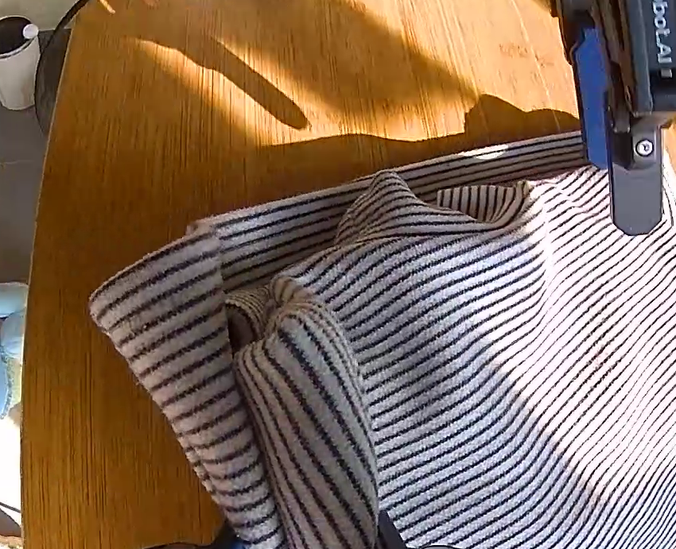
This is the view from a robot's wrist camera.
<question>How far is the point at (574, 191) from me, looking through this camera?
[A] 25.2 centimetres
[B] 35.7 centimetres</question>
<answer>[A] 25.2 centimetres</answer>
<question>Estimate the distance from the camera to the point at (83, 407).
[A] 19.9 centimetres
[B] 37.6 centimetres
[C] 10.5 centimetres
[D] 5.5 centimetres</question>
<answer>[A] 19.9 centimetres</answer>
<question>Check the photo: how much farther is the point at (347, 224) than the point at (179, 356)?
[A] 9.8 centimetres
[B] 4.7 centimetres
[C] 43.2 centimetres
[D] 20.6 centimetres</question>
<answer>[A] 9.8 centimetres</answer>
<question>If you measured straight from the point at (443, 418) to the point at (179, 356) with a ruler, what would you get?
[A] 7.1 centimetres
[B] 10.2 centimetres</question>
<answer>[B] 10.2 centimetres</answer>
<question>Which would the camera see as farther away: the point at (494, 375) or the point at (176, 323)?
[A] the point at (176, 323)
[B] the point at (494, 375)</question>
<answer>[B] the point at (494, 375)</answer>
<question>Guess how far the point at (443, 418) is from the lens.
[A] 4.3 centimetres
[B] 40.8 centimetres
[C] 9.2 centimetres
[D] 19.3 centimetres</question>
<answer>[D] 19.3 centimetres</answer>
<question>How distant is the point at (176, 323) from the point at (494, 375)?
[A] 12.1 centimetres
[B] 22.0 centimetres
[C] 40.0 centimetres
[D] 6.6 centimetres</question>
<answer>[A] 12.1 centimetres</answer>
